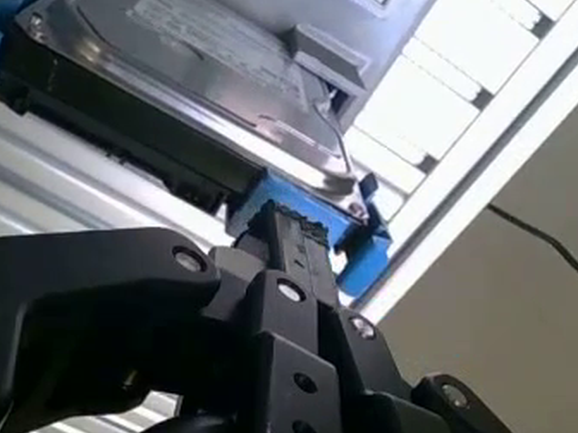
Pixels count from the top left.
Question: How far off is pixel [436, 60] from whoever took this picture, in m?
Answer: Roughly 0.318 metres

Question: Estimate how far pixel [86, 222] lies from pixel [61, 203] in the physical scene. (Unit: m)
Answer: Roughly 0.016 metres

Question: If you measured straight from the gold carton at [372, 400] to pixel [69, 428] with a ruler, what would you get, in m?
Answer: Not visible

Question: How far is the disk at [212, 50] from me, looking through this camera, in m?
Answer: Roughly 0.212 metres

